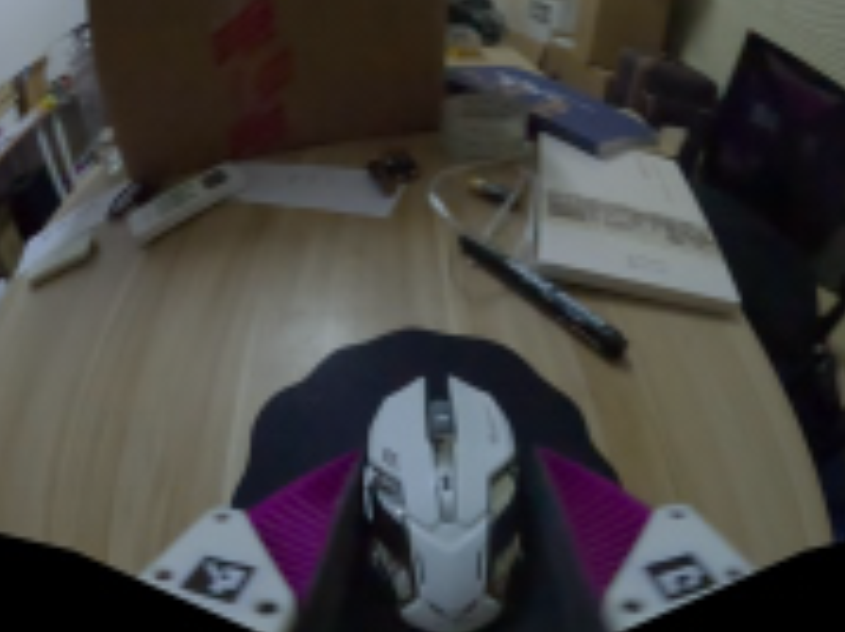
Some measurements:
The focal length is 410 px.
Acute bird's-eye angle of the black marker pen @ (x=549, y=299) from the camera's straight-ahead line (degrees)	40 deg
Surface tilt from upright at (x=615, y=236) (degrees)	88 deg
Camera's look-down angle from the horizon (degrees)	49 deg
